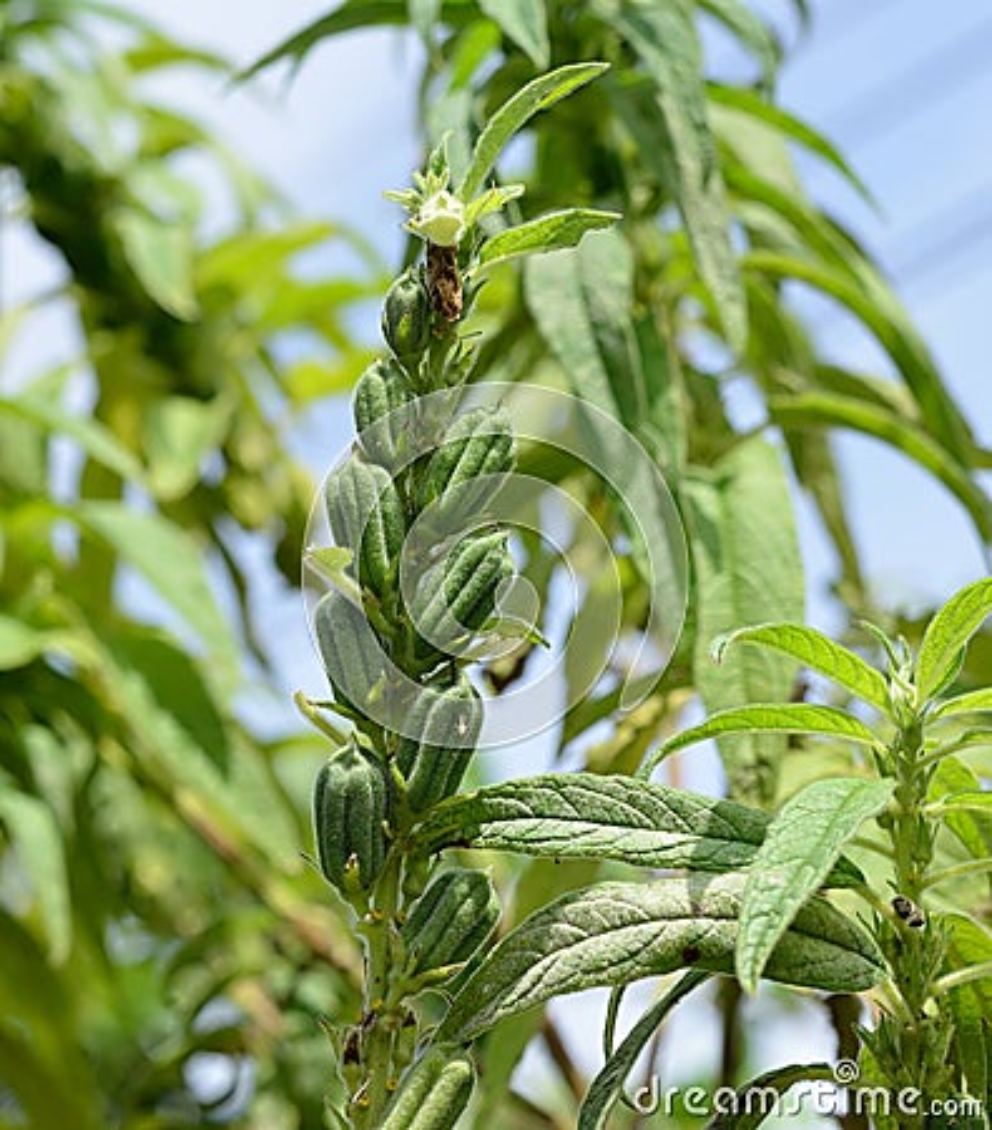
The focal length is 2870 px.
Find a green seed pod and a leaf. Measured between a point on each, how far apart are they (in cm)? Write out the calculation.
Green seed pod: pixel (352, 819), depth ≈ 47.0 cm
Leaf: pixel (601, 824), depth ≈ 48.1 cm
Difference across the image ≈ 4.1 cm
Depth difference = 48.1 − 47.0 = 1.1 cm
Distance = √(difference across the image² + depth difference²) = √(4.1² + 1.1²) = 4.2 cm
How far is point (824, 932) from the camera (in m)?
0.484
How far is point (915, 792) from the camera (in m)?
0.503
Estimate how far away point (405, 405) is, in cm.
48.6
